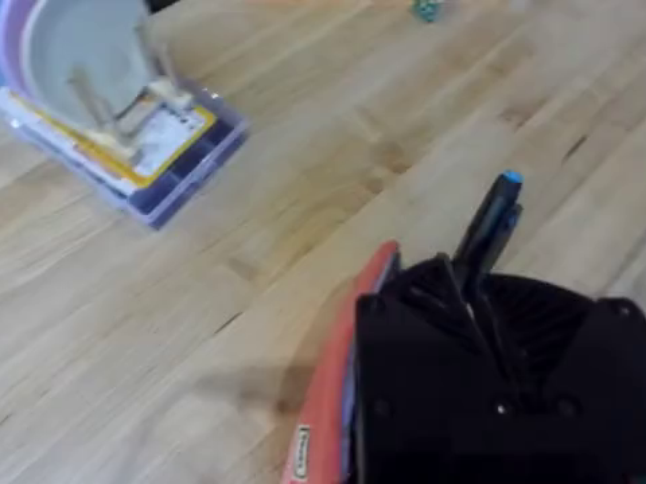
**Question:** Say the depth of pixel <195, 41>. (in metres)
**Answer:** I'd estimate 0.537 metres.

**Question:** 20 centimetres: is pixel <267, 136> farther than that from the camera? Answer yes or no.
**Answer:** Yes.

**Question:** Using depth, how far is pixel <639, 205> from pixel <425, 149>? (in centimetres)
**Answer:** Best guess: 23.7 centimetres.

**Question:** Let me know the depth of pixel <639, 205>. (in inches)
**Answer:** Looks like 19.9 inches.

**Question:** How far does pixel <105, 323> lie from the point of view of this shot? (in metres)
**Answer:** Maybe 0.410 metres.

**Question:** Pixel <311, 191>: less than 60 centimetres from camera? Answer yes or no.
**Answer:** Yes.

